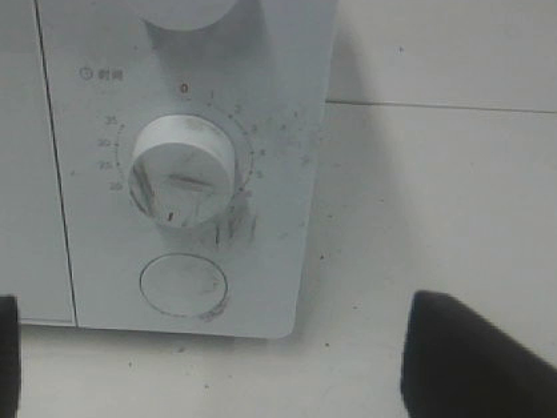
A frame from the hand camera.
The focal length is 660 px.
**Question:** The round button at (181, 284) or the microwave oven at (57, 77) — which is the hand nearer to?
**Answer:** the microwave oven

